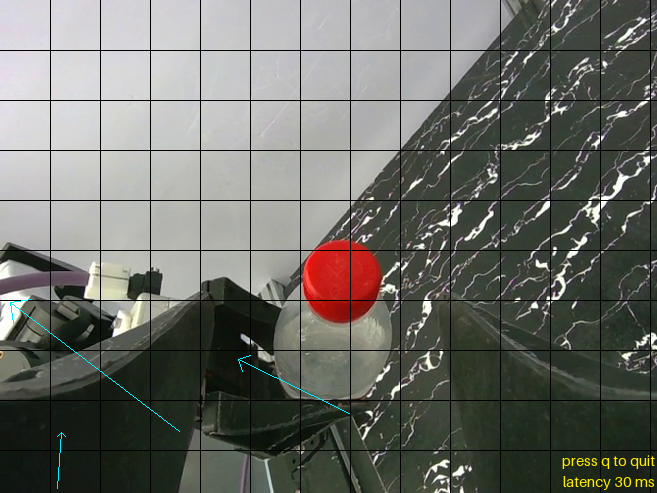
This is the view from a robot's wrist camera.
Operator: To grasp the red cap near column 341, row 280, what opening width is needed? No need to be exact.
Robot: Around 31 mm
